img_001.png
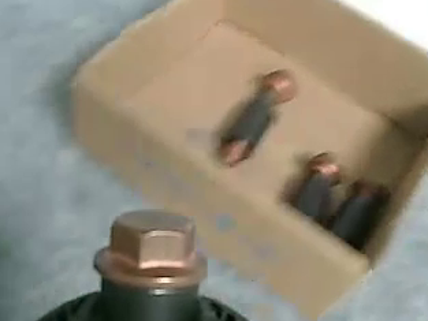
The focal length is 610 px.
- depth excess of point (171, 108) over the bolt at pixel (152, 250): 231 millimetres
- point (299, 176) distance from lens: 333 millimetres
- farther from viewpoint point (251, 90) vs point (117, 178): Point (251, 90)
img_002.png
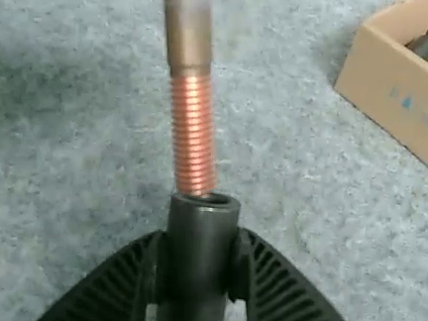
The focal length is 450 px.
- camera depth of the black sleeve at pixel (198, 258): 117 millimetres
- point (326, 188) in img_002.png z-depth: 236 millimetres
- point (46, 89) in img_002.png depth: 250 millimetres
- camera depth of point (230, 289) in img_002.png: 123 millimetres
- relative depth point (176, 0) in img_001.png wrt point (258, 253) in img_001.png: 50 millimetres
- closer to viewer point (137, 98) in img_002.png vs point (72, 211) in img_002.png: Point (72, 211) in img_002.png
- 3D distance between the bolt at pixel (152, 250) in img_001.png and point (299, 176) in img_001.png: 231 millimetres
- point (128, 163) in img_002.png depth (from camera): 228 millimetres
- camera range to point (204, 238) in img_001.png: 290 millimetres
